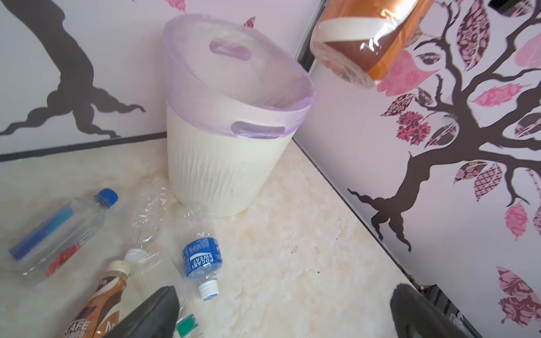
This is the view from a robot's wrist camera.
which one closer to camera, the surface at (x=379, y=29) or the surface at (x=257, y=300)?
=> Closer: the surface at (x=379, y=29)
which one closer to camera, the surface at (x=320, y=334) or the surface at (x=127, y=270)?
=> Closer: the surface at (x=127, y=270)
Check whether the distance from the camera to the surface at (x=381, y=320) is below 33 cm. (yes/no)
=> No
From where this photo was taken, how far away is the surface at (x=498, y=290)?
=> The surface at (x=498, y=290) sits about 52.2 cm away.
depth from camera for the surface at (x=520, y=328)
=> Around 50.5 cm.
Length of the straight line joining the surface at (x=257, y=300) and the surface at (x=520, y=328)?
=> About 63.3 cm apart.
